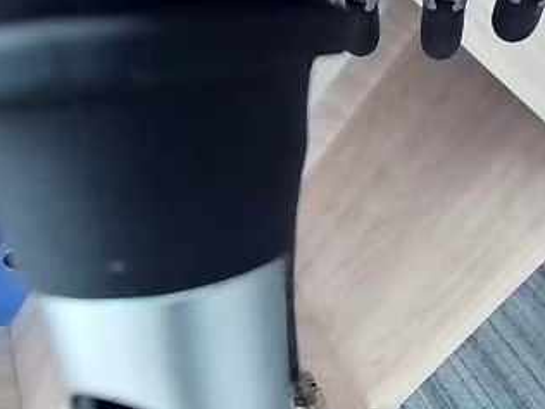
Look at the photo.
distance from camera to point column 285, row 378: 0.071 m.
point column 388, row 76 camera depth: 0.755 m.
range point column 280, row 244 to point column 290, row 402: 0.024 m.
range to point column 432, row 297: 0.636 m.
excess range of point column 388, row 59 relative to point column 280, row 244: 0.671 m.
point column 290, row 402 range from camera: 0.075 m.
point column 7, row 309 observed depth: 0.459 m.
